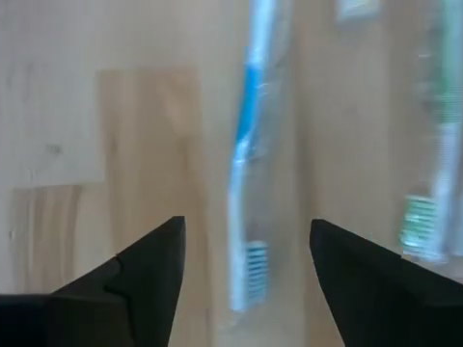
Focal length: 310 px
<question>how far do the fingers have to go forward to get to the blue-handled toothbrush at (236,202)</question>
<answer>Approximately 3.6 cm.</answer>
